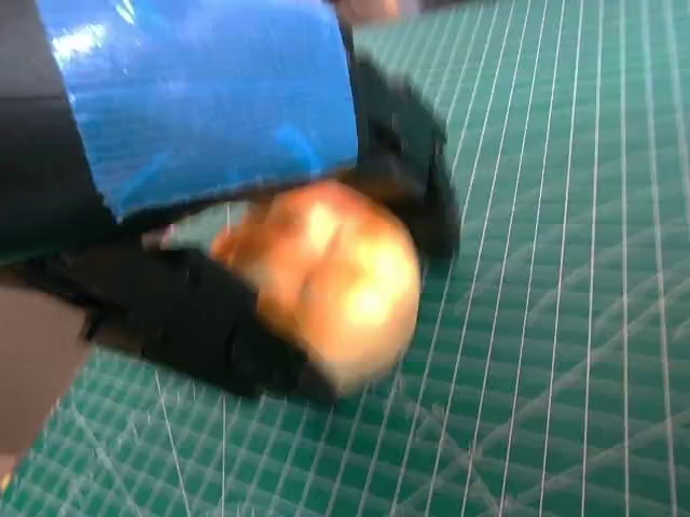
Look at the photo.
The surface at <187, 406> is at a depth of 6.7 inches.
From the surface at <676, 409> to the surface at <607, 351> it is 0.8 inches.
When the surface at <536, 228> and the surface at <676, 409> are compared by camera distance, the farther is the surface at <536, 228>.
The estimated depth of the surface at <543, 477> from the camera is 4.5 inches.
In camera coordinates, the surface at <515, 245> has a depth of 6.3 inches.
